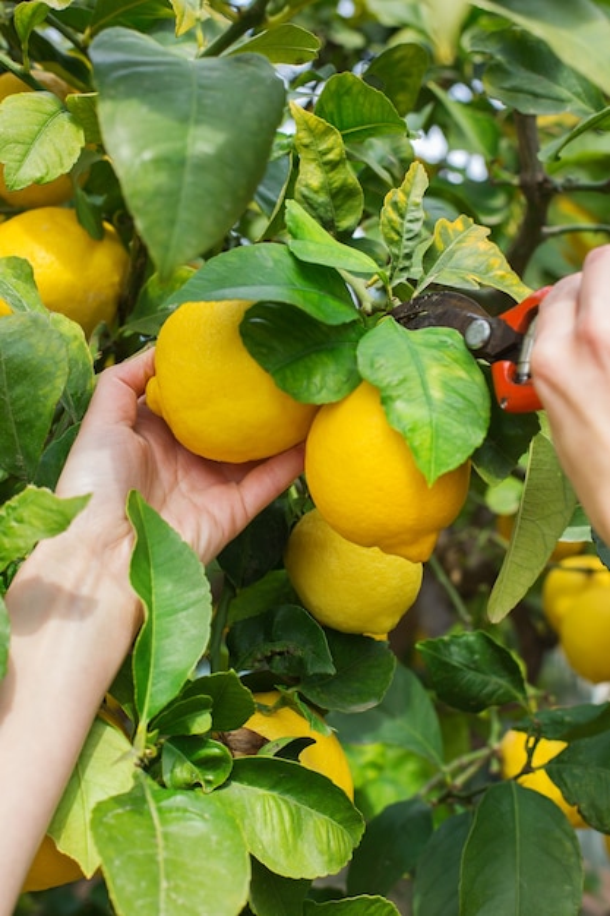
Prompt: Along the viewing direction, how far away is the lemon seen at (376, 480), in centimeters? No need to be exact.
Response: About 67 cm

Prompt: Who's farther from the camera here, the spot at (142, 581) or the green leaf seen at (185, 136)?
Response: The spot at (142, 581)

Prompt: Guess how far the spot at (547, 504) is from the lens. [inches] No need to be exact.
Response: About 30 in

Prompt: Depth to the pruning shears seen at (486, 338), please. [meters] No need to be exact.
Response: About 0.67 m

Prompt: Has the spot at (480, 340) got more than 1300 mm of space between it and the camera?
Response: Nope

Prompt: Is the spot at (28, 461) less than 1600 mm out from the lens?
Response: Yep

